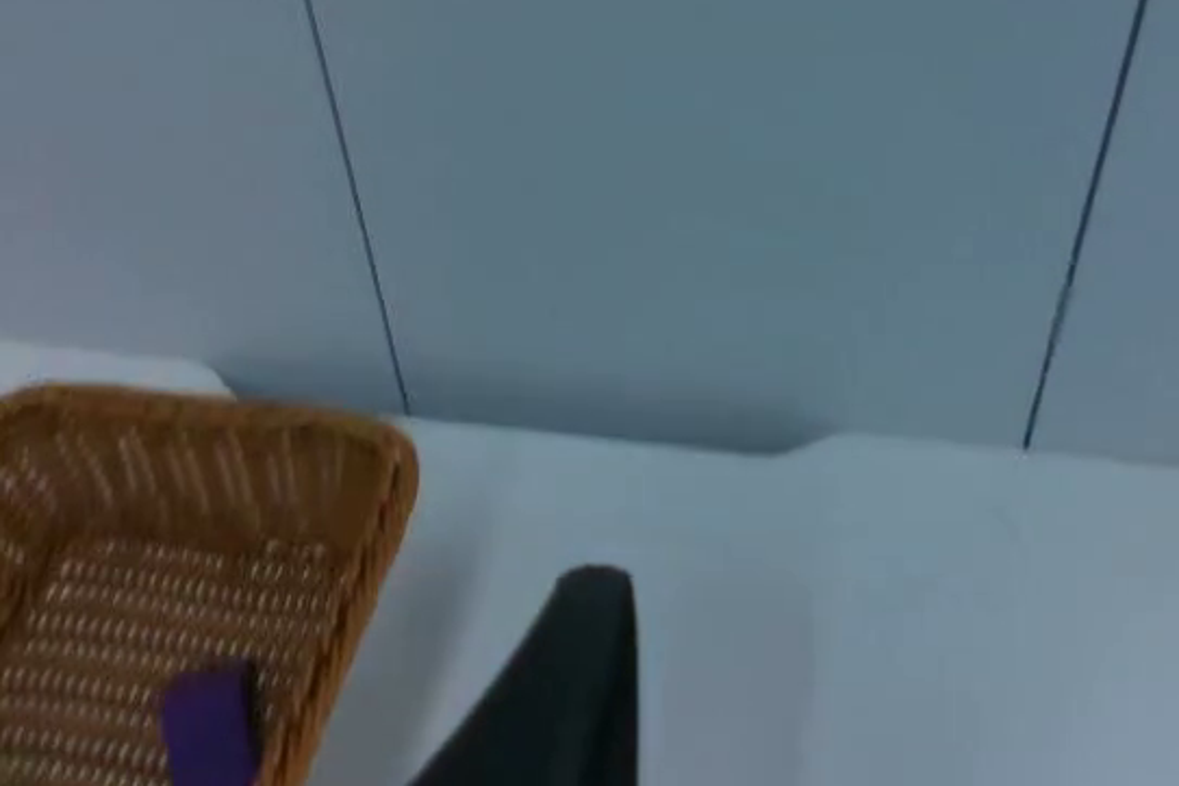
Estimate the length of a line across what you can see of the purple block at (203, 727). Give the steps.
True size ≈ 3.9 cm
Endpoints: (164, 731), (253, 724)
Size in the image = √((253 − 164)² + (731 − 724)²) = 89 px
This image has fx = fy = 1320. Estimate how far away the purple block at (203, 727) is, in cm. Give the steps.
Depth = focal length × true size / size in the image = 1320 × 3.9 / 89 = 57.8 cm
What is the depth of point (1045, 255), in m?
0.688
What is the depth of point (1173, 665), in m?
0.700
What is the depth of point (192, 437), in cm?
65.9
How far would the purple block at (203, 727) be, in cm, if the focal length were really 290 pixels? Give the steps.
Depth = focal length × true size / size in the image = 290 × 3.9 / 89 = 12.7 cm
